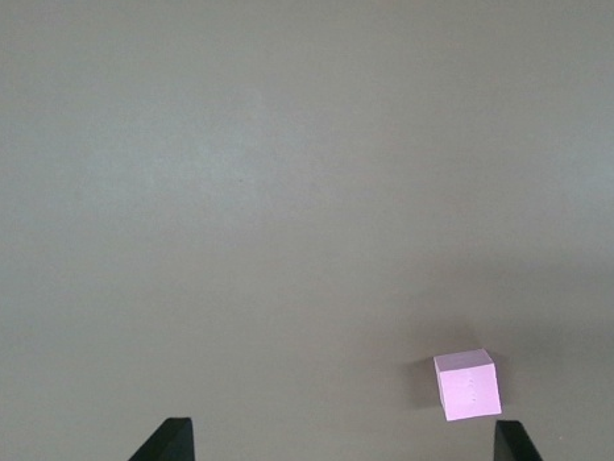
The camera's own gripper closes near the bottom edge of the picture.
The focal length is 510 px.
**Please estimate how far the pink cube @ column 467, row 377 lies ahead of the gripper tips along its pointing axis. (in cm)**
About 40.5 centimetres

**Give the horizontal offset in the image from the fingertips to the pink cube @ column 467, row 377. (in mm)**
Right 113 millimetres

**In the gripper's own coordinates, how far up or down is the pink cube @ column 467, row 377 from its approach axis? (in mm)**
Down 109 millimetres

